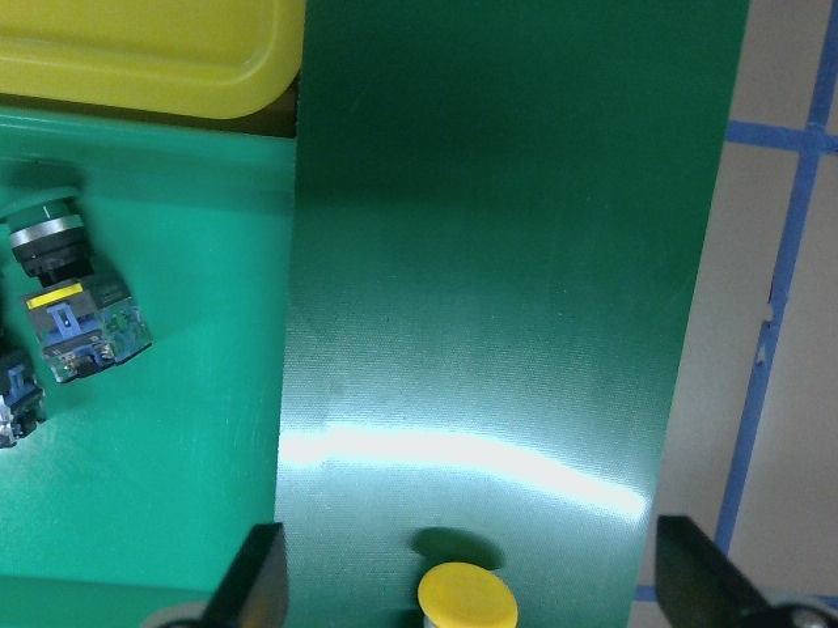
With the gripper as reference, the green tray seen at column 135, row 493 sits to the left.
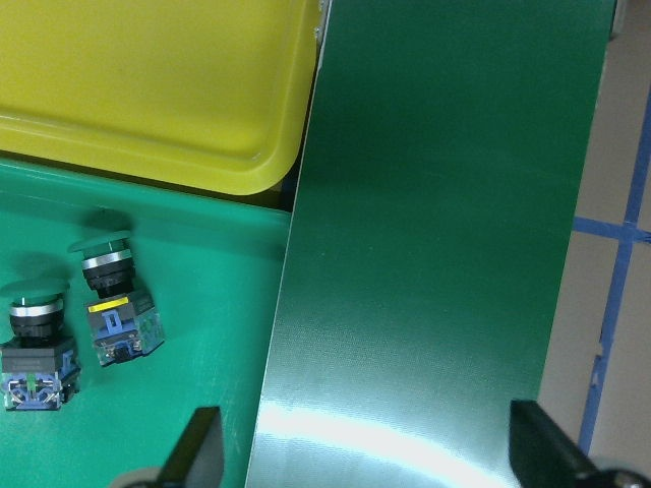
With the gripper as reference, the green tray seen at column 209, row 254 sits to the left.
